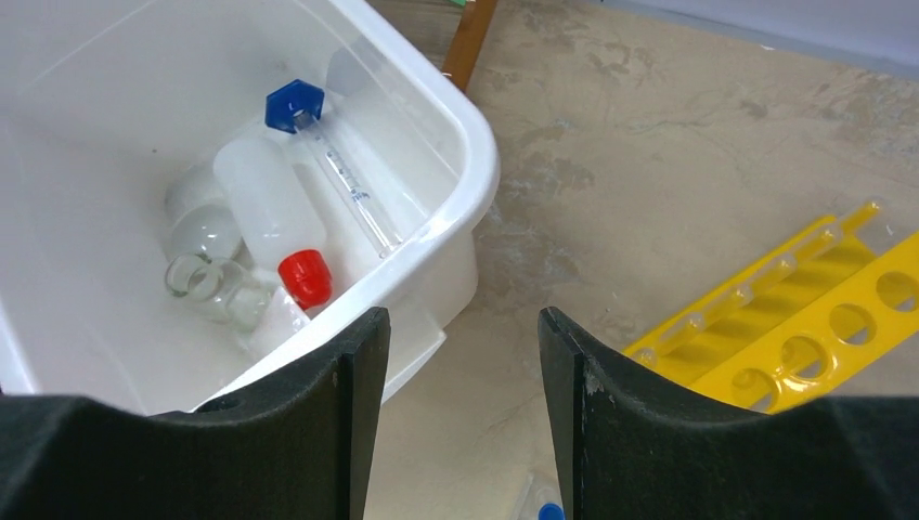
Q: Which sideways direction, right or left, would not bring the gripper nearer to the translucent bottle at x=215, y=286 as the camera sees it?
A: Right
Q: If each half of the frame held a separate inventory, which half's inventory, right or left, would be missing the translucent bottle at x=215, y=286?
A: Right
